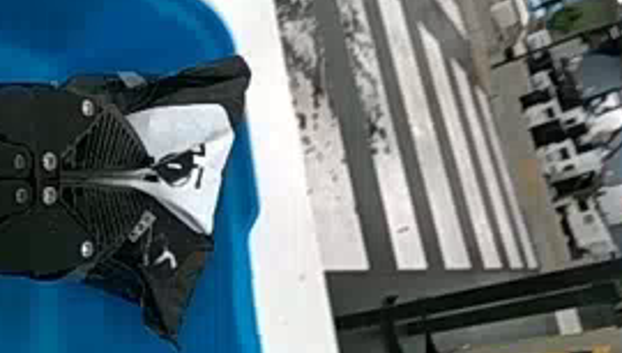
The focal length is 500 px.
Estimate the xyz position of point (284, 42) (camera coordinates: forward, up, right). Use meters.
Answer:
(2.180, 0.584, -0.117)

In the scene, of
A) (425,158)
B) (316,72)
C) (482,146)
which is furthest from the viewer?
(482,146)

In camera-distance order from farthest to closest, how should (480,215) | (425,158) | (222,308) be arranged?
(480,215)
(425,158)
(222,308)

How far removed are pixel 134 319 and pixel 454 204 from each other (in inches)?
139.92

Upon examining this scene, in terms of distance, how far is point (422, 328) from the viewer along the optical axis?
7.553 ft

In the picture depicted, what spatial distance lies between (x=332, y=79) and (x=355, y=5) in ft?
2.99

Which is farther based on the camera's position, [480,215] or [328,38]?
[480,215]

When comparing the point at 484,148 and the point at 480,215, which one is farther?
the point at 484,148

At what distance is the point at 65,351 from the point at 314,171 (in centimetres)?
182.1

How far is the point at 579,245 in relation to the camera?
738.4 centimetres

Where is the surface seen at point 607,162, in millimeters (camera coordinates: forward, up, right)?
(7301, 204, 4307)

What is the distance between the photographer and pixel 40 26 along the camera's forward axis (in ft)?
0.77

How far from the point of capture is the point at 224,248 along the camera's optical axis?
238mm

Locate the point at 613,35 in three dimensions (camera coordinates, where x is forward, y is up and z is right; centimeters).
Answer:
(640.8, 180.4, 387.7)

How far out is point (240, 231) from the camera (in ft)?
0.80

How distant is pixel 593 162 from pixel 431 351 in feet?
20.49

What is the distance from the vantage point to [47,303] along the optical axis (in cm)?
21.9

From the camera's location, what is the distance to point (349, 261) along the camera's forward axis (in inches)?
80.50

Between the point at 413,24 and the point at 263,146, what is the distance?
13.706ft

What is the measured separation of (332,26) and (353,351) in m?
1.71

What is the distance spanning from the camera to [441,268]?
2941 millimetres

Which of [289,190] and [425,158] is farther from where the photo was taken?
[425,158]

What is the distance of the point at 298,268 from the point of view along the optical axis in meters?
0.39
